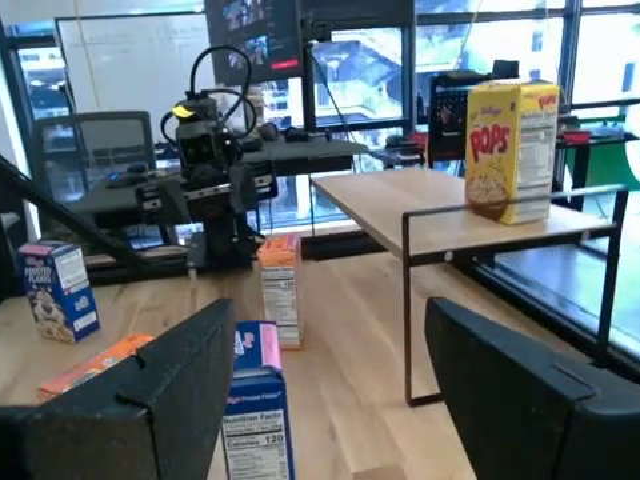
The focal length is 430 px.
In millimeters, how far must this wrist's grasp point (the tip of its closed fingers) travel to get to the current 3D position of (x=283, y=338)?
402

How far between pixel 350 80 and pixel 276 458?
3624 millimetres

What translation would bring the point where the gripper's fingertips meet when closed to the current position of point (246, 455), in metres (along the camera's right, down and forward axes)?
(-0.050, 0.111, 0.149)

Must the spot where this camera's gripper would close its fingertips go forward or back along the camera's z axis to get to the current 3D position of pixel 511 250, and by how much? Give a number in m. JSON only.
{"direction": "forward", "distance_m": 0.268}

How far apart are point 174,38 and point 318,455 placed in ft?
10.880

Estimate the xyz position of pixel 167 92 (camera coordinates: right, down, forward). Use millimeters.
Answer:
(-1131, -1090, 3143)

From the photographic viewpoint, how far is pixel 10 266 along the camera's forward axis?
67.9cm

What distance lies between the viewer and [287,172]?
1162 millimetres

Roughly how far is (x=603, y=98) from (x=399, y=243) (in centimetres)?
466.8

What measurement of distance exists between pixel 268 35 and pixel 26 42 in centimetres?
286.9

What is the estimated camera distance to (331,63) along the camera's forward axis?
3540mm

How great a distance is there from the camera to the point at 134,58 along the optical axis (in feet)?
10.011

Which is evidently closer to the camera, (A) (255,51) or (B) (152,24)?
(A) (255,51)

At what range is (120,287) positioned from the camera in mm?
712

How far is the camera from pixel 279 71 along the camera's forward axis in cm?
118.1

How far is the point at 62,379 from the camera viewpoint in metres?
0.253

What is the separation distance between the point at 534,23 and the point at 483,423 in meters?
4.591

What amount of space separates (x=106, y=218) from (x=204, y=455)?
3.558ft

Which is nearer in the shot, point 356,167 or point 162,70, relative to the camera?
point 356,167

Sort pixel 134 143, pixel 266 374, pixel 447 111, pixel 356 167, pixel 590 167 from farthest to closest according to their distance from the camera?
pixel 590 167
pixel 447 111
pixel 134 143
pixel 356 167
pixel 266 374

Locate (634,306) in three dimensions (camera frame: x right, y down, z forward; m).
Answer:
(1.604, 0.338, 2.294)

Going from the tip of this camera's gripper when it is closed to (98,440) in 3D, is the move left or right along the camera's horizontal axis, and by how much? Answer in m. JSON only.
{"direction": "left", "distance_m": 0.029}

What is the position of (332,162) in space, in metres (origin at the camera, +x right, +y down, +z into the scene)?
(0.032, -0.211, 1.178)

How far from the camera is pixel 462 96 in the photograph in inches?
91.12

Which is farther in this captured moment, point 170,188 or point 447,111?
point 447,111

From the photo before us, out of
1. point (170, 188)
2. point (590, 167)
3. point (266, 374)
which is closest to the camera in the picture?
point (266, 374)

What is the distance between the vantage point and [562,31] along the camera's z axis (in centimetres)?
389.5
